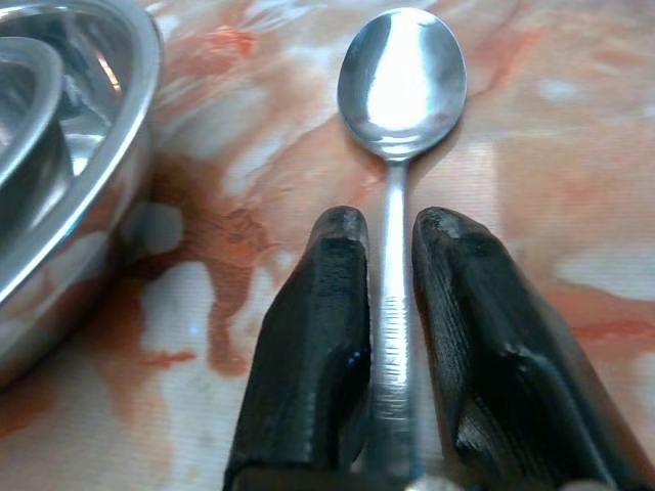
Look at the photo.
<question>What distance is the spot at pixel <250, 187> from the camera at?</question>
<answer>12.5 centimetres.</answer>
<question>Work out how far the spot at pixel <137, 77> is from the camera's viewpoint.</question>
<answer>9.5 centimetres.</answer>
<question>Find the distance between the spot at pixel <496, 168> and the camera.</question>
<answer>11.8 centimetres.</answer>
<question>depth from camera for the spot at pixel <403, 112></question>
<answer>12.5 centimetres.</answer>
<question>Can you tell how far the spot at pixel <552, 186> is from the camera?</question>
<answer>11.2 centimetres.</answer>
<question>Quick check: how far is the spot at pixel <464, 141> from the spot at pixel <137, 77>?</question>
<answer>9.0 centimetres.</answer>
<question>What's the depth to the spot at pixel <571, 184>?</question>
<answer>11.0 centimetres.</answer>
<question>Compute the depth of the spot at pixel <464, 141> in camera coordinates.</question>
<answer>12.3 centimetres.</answer>
